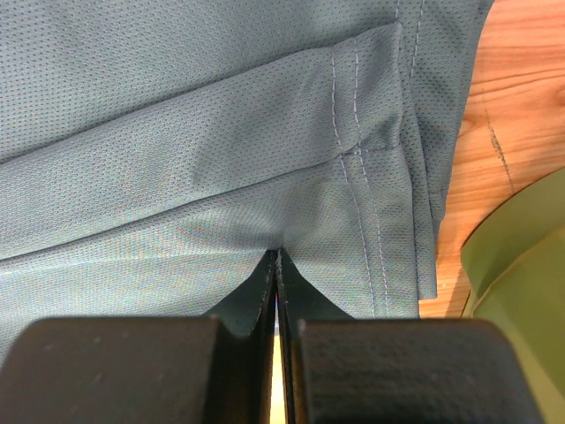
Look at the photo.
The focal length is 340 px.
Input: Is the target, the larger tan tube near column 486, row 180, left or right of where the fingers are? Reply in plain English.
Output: I can't answer that: there isn't a larger tan tube in the photo.
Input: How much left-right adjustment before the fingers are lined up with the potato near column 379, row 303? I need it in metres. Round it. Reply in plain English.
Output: There isn't a potato in this view.
Input: how much left or right till im lined up with the double-stitched hem near column 351, row 132
I need it in metres. Round it. Reply in plain English.
Output: Something like 0.03 m right.
Input: Find the olive-green basket. Give the pixel, then the depth in metres.
Output: column 521, row 256, 0.12 m
